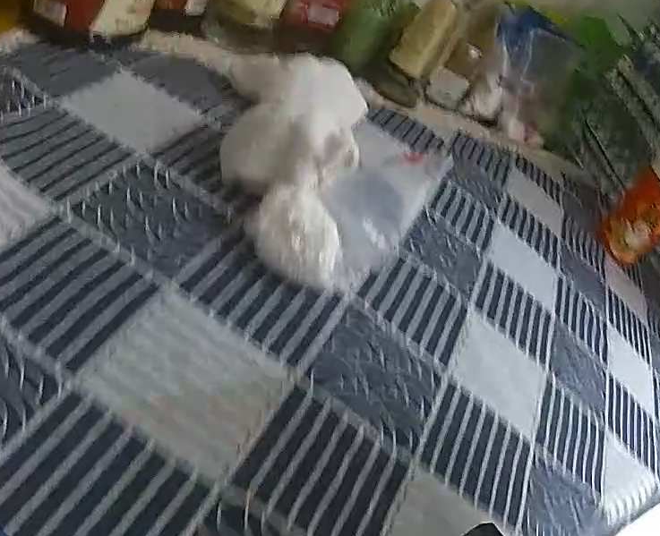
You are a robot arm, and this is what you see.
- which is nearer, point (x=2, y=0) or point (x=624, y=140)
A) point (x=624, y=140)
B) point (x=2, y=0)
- B)
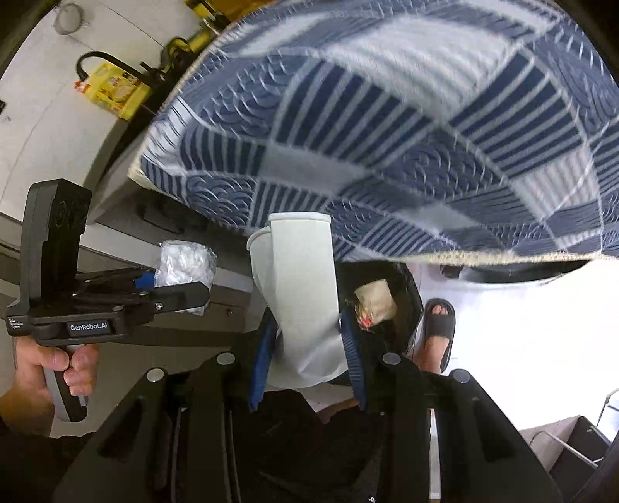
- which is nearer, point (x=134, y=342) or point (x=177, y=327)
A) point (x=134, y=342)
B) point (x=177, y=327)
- A)
